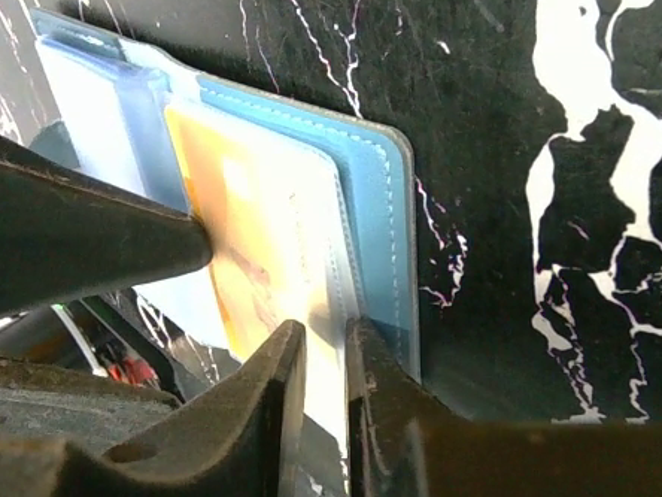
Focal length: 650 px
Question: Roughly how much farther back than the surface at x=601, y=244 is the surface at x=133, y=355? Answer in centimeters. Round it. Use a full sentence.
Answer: The surface at x=133, y=355 is farther from the camera than the surface at x=601, y=244 by 27 cm.

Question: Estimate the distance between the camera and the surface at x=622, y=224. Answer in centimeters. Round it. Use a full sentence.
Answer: The image puts the surface at x=622, y=224 at a depth of 9 cm.

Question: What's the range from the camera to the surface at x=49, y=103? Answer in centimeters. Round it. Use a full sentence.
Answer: The surface at x=49, y=103 is at a depth of 26 cm.

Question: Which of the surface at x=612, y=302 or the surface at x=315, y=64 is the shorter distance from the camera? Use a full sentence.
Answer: In the depth comparison of the surface at x=612, y=302 and the surface at x=315, y=64, the closer one is the surface at x=612, y=302.

